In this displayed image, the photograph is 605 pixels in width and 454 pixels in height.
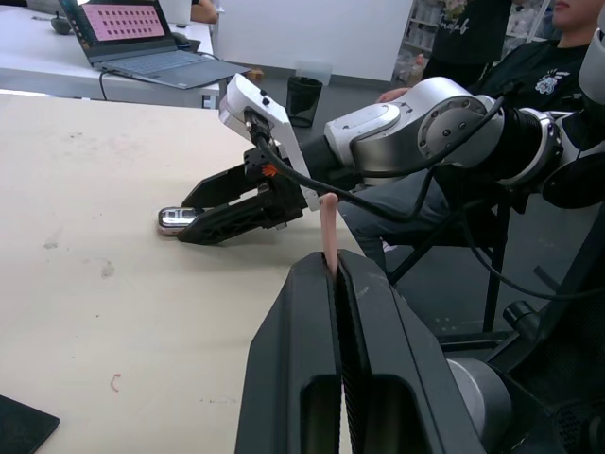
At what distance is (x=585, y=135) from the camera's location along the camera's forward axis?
0.975 feet

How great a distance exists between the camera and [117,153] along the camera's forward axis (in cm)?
43.2

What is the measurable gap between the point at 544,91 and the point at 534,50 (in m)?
0.186

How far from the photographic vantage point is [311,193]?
27.8cm

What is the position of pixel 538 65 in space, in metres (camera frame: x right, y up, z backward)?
(0.669, 0.453, -1.017)

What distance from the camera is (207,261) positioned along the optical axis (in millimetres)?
298

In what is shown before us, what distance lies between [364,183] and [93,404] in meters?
0.235

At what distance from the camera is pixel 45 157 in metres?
0.397

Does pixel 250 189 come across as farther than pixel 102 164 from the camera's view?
No

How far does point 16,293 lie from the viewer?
0.239 m

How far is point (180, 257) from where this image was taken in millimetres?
296

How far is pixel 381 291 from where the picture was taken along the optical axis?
0.074 metres

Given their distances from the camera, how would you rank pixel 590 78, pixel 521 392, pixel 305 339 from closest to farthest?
1. pixel 305 339
2. pixel 590 78
3. pixel 521 392

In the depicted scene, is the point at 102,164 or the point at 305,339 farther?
the point at 102,164

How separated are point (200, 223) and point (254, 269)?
0.183 ft

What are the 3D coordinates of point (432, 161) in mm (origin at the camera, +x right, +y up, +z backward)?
(103, 51, -284)

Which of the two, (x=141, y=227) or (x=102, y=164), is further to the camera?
(x=102, y=164)

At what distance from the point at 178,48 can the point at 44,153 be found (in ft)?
2.540

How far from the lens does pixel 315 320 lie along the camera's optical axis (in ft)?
0.224

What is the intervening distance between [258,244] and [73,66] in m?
0.708

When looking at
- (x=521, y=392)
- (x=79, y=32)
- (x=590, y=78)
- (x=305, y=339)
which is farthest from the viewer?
(x=79, y=32)

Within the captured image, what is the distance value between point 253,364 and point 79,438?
16.5cm

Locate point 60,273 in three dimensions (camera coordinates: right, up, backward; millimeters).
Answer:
(-168, -32, -261)
